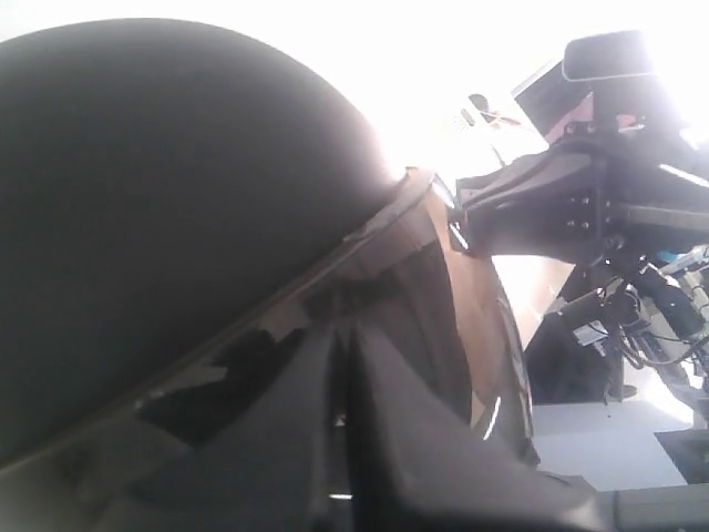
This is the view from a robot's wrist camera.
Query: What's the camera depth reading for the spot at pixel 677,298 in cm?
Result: 97.5
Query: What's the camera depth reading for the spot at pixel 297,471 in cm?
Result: 6.2
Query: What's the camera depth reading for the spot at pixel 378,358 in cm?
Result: 9.9
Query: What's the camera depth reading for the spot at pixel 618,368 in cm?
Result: 110.3
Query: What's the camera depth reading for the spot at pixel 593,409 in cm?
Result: 114.1
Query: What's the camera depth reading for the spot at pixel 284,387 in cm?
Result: 8.7
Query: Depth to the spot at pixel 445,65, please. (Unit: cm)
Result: 136.4
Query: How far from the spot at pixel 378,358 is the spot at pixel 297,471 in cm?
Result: 3.9
